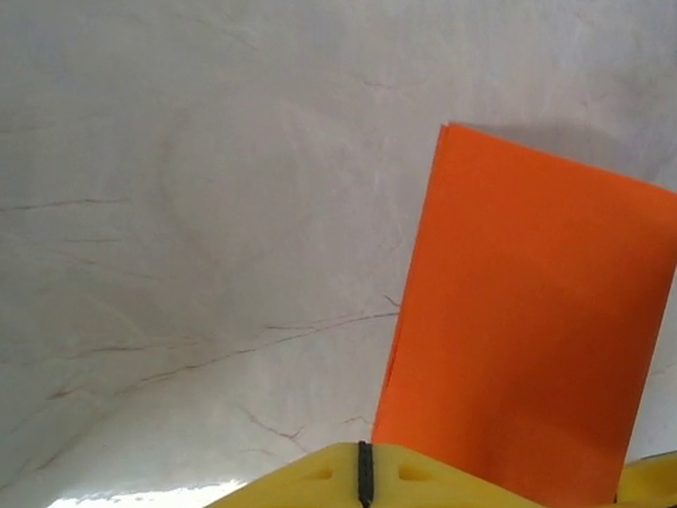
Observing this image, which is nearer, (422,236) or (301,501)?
(301,501)

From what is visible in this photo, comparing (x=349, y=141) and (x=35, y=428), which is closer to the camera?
(x=35, y=428)

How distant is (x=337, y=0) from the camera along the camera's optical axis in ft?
0.37

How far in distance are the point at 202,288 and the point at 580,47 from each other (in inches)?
5.26

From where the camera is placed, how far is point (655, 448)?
0.765ft

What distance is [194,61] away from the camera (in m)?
0.10

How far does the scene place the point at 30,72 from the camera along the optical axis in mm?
86

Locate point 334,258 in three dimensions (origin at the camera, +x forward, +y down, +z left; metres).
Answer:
(0.122, 0.001, 0.001)

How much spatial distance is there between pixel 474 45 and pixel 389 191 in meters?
0.04

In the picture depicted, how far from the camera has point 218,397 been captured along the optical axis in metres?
0.11

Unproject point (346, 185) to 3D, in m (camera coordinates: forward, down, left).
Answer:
(0.121, -0.015, -0.002)

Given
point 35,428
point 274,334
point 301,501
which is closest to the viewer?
point 301,501

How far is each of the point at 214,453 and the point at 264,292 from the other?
34 mm

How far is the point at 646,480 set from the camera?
17.9 centimetres

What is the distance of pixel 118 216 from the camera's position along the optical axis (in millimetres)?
96

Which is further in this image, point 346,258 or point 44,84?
point 346,258

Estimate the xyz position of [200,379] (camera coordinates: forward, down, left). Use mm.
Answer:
(108, 24, 27)

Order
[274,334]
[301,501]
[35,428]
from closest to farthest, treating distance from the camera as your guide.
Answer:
[301,501]
[35,428]
[274,334]

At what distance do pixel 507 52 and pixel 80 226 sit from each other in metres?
0.11

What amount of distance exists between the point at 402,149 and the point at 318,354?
51mm

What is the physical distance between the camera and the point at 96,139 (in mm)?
92

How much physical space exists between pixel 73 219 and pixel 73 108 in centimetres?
1.8

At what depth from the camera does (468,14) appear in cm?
13.5
